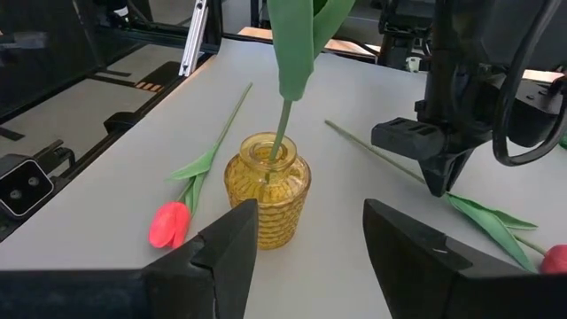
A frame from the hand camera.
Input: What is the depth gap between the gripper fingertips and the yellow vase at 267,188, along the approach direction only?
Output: I'd say 10.1 cm.
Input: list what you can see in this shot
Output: I can see a small amber vase, several tulips, a white tabletop, black gripper fingers and another black robot arm.
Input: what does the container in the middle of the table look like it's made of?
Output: It looks like it's made of tinted, textured glass.
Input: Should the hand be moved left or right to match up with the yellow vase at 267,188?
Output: Pretty sure it's left.
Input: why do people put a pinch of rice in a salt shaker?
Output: The rice absorbs moisture so the salt doesn't clump.
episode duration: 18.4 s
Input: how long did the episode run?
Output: The episode ran for 18.4 seconds.
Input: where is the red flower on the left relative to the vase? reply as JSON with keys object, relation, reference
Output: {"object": "red flower", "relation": "next to", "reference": "vase"}
